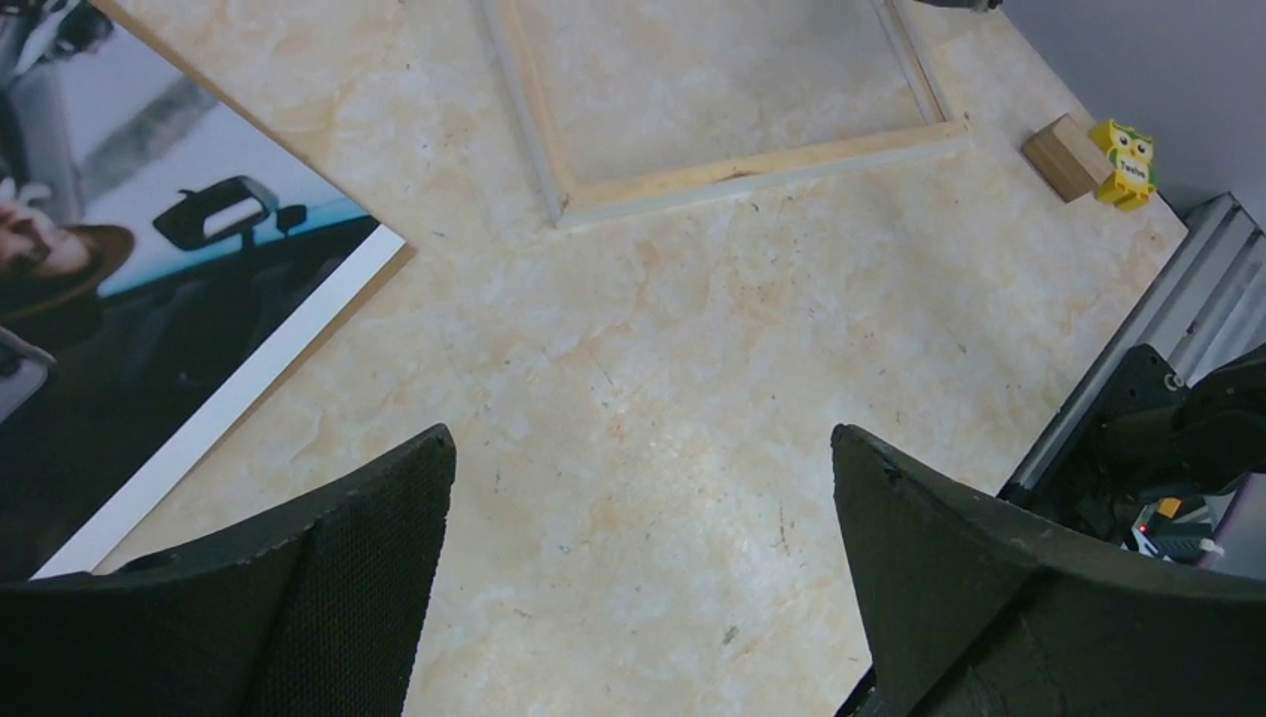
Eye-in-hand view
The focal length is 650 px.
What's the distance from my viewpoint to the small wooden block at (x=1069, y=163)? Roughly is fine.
Roughly 51 centimeters.
